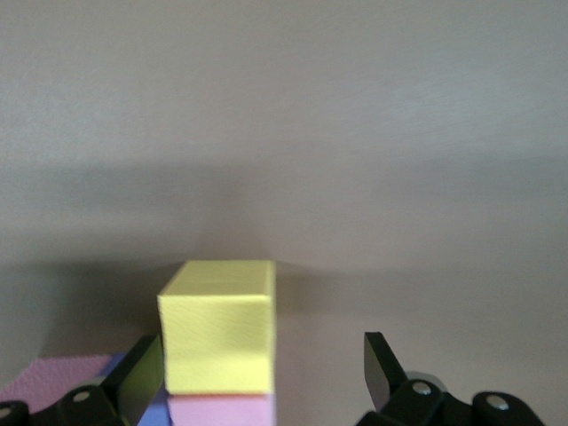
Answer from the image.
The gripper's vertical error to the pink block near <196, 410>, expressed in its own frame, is 53 mm down.
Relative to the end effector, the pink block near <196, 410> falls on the left.
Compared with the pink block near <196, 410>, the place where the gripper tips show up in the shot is higher.
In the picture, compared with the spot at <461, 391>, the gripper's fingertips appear higher.
